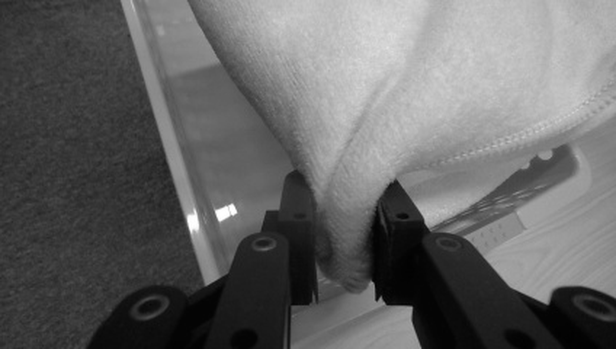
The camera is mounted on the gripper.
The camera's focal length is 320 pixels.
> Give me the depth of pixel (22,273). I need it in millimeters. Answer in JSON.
{"value_mm": 690}
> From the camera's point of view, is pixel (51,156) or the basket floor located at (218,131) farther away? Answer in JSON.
{"value": "pixel (51,156)"}
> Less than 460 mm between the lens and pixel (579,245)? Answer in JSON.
{"value": true}
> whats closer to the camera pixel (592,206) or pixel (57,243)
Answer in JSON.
{"value": "pixel (592,206)"}
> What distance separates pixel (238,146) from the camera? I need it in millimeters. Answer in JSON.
{"value_mm": 227}
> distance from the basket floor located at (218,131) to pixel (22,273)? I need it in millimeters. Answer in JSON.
{"value_mm": 770}
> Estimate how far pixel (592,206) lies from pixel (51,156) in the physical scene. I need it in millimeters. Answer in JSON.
{"value_mm": 1029}
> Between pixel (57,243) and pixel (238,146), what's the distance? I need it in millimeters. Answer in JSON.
{"value_mm": 747}
